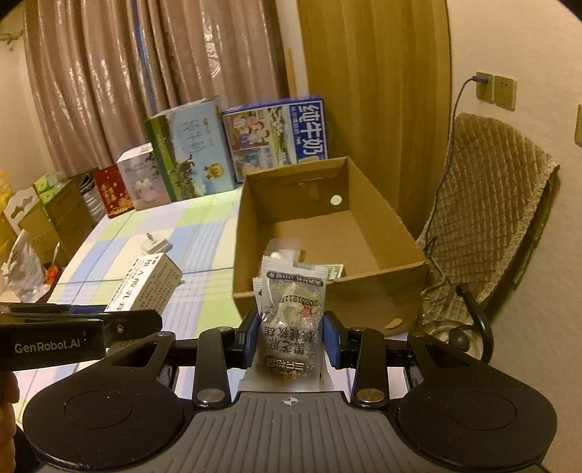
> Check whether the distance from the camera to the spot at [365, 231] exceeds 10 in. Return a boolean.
True
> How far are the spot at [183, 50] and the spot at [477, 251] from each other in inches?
Around 67.0 in.
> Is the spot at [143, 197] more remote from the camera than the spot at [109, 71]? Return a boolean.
False
